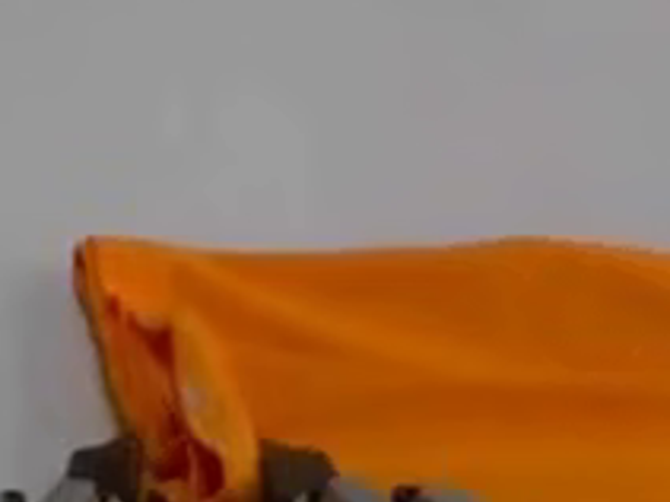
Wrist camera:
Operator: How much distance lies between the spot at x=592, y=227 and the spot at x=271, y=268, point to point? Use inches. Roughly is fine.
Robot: 5 in
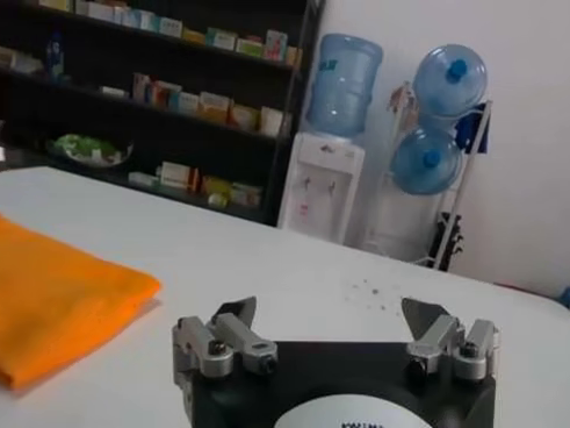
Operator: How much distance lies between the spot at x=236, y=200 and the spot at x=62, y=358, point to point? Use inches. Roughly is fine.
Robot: 65 in
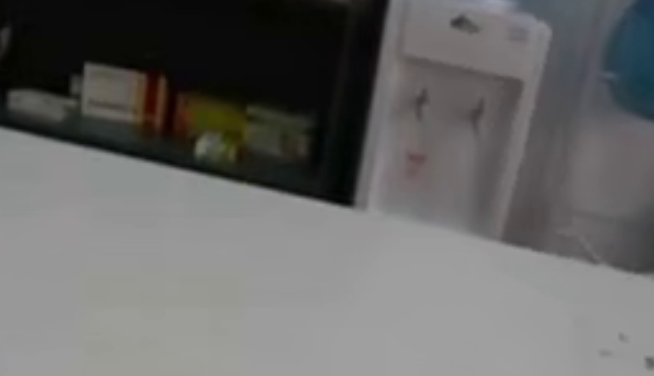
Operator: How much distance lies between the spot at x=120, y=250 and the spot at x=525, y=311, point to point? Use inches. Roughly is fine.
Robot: 10 in
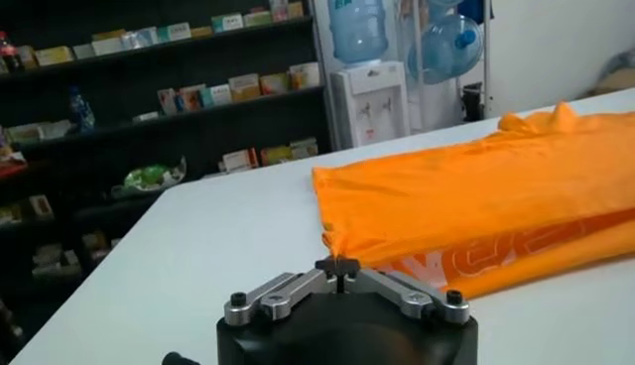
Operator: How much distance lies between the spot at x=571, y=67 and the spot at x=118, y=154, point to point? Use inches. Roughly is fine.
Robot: 109 in
